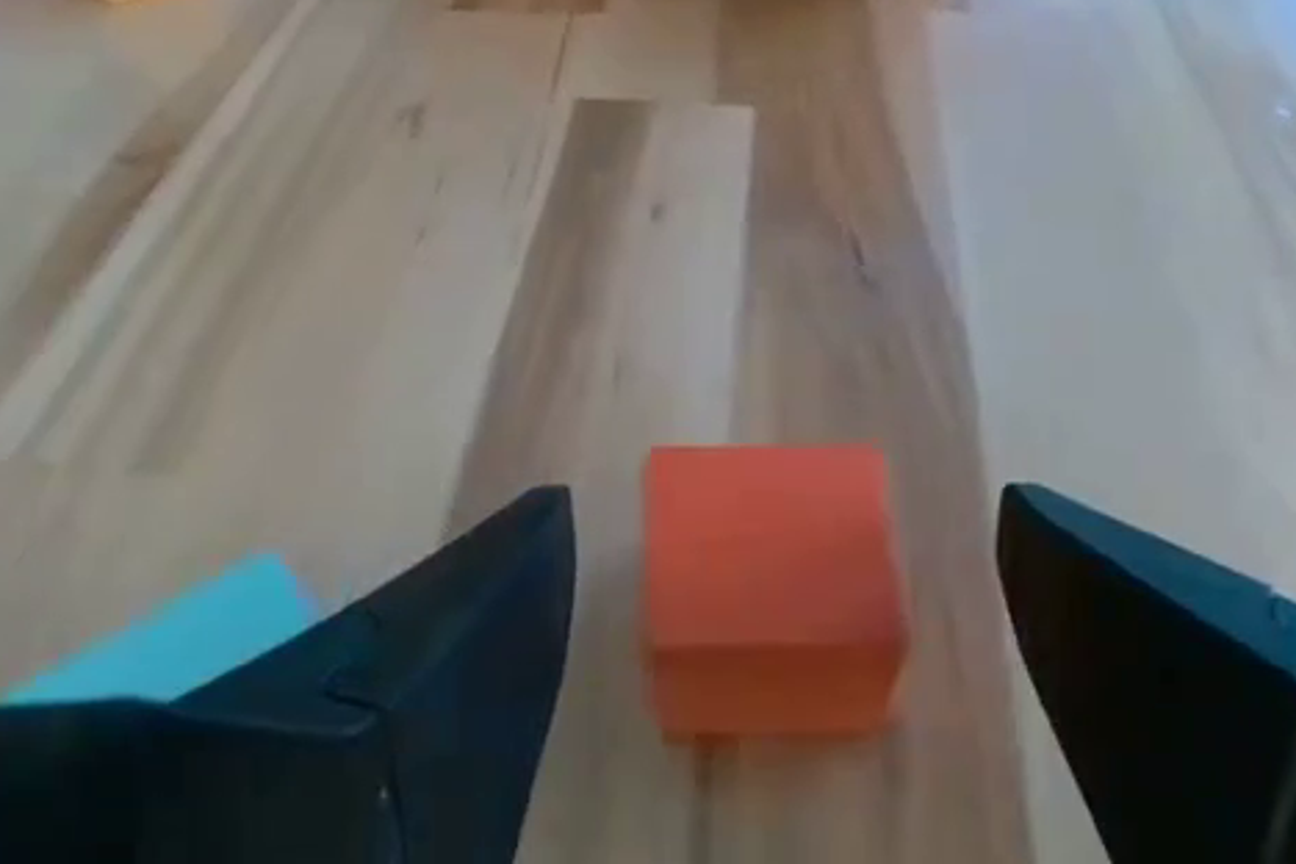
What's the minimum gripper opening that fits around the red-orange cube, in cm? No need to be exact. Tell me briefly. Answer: 3 centimeters, roughly.
